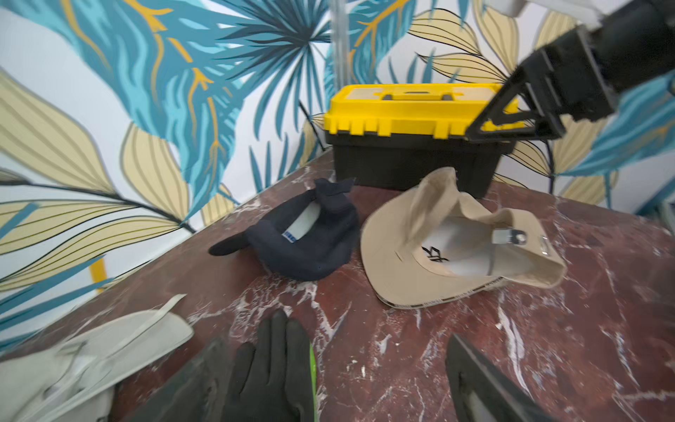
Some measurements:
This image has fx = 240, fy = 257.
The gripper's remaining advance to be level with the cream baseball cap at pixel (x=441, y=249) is 0.240 meters.
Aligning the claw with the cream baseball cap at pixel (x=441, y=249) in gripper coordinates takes 0.163 meters to the right and 0.130 meters down.
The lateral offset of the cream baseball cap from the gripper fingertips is 0.163 meters to the right.
